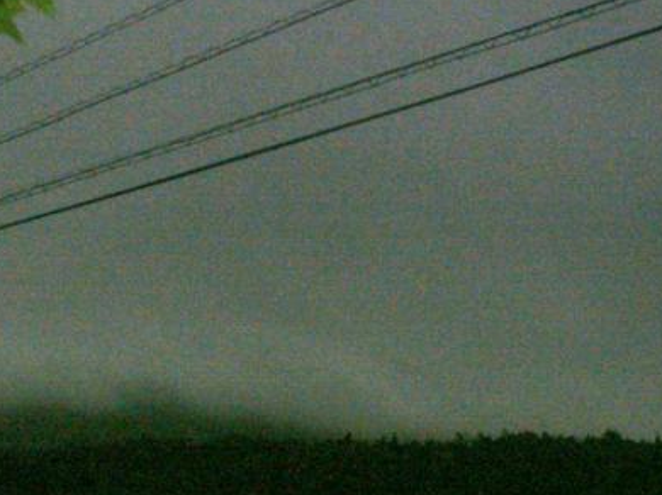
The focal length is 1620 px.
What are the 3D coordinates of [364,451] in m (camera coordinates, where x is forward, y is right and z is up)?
(46.81, 0.96, -5.91)

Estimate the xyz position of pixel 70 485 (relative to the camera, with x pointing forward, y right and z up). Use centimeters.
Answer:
(4941, -788, -722)

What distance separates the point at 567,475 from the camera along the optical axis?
42.4 metres

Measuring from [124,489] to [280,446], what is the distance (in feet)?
17.2

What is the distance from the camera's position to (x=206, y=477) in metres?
49.7

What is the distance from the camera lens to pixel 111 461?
48.2 meters

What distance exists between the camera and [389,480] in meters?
45.8

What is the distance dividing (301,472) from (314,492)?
723 millimetres

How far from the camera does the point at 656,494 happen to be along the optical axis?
1568 inches

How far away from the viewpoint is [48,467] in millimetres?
47177

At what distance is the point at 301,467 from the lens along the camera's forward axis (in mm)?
47535

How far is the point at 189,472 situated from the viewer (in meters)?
49.6

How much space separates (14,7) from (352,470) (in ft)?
138

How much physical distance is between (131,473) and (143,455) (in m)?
0.80

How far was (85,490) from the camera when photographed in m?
49.8

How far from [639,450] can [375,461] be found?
8.32 metres

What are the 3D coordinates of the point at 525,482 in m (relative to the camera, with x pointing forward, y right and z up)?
(43.41, 5.22, -6.32)

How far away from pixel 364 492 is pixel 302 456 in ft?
8.38
